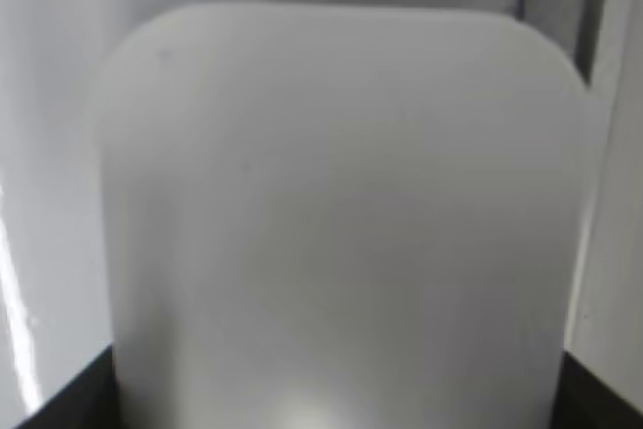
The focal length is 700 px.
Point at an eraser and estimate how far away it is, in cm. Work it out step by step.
Pixel: (340, 231)
Edge pixels: (111, 304), (567, 304)
Span in pixels = 567 − 111 = 456 px
True span ≈ 6.2 cm
Distance from the camera = focal length × true span / span in pixels = 700 × 6.2 / 456 = 9.5 cm
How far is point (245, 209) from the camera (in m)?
0.091
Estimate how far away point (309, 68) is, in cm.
8.6
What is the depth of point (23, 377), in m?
0.168
